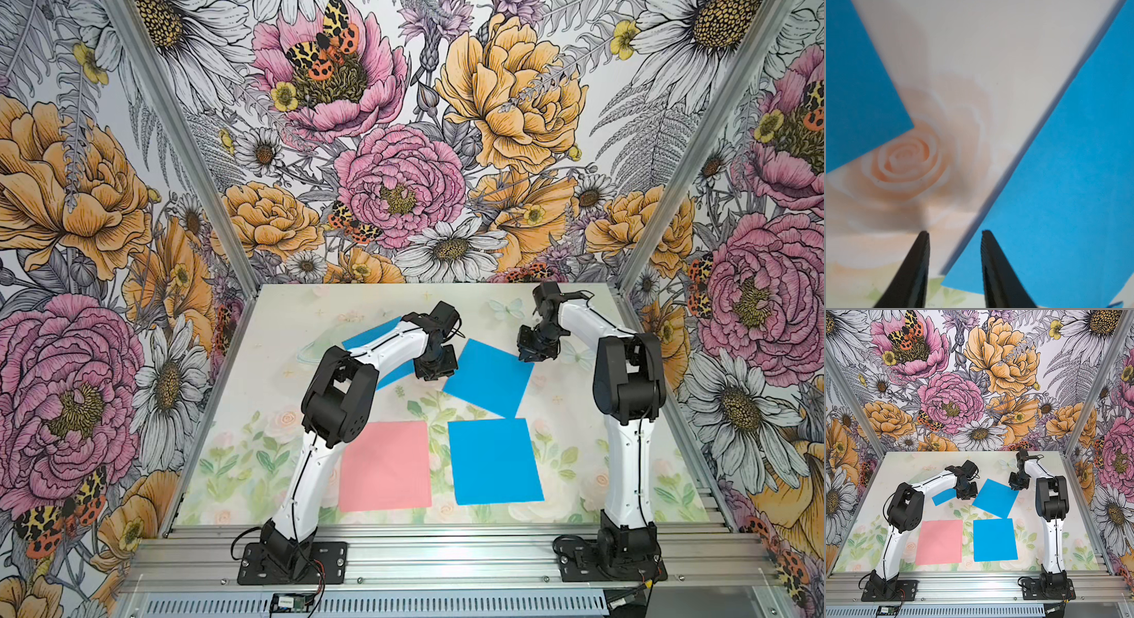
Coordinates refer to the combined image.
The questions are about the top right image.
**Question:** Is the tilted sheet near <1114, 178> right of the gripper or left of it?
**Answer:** That's right.

